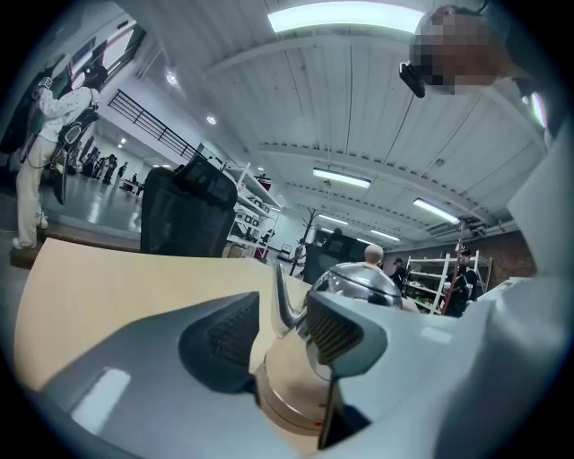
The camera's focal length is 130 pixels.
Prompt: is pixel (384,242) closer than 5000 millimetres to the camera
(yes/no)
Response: yes

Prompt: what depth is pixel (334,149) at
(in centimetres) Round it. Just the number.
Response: 189

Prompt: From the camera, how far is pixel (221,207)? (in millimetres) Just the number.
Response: 566

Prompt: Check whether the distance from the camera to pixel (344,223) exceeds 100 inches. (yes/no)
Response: yes

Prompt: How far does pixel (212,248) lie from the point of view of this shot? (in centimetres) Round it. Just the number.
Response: 57

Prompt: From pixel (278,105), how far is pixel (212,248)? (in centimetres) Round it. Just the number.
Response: 194

